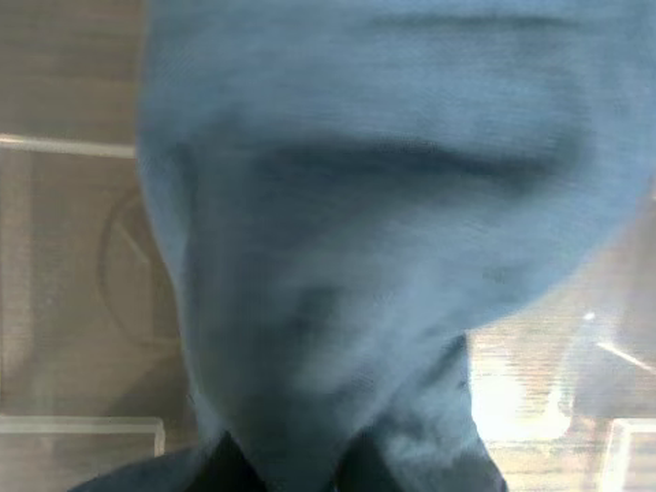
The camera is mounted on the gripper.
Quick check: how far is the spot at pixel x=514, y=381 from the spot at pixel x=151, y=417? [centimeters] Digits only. 15.7
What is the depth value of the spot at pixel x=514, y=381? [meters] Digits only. 0.205
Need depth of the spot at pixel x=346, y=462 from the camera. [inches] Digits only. 2.5
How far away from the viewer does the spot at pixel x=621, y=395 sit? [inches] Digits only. 8.6
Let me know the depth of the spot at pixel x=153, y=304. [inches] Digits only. 6.5
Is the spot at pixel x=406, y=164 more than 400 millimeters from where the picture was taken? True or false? False
